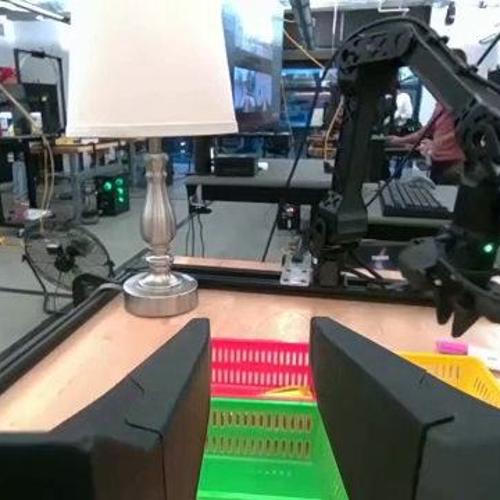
Ignoring sideways offset, the green basket near x=270, y=460 is ahead of the fingertips along the gripper's pointing direction by 225 mm.
In end-effector coordinates, the vertical delta from the gripper's pointing axis to the green basket near x=270, y=460 is 262 mm down.
For the jaws to point directly at the red basket near x=257, y=365, the camera frame direction is down.
The remaining forward travel before the fingers are even with the red basket near x=257, y=365 is 361 mm.
